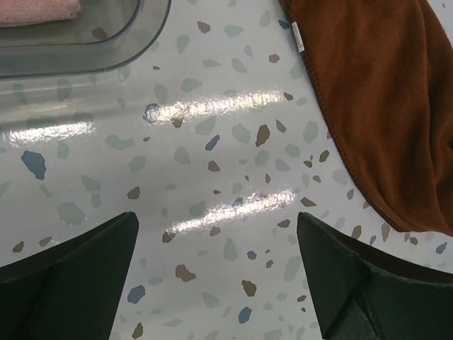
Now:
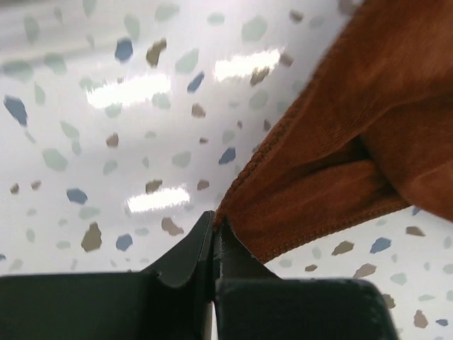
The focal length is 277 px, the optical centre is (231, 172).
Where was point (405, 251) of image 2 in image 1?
hidden
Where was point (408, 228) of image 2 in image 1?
hidden
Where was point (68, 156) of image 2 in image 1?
[87, 209]
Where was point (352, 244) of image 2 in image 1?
hidden
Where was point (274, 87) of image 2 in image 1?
[273, 147]
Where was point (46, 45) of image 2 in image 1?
[77, 104]
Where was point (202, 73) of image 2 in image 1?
[218, 134]
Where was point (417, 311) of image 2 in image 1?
hidden
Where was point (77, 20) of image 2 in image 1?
[111, 84]
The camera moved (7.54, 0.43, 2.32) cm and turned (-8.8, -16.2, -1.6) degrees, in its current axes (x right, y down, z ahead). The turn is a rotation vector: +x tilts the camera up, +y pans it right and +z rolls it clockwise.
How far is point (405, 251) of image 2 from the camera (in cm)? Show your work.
Match in image 1: hidden, so can't triangulate
Estimated depth ≈ 23.3 cm
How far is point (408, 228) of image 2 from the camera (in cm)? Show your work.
Match in image 1: hidden, so can't triangulate
Estimated depth ≈ 22.8 cm
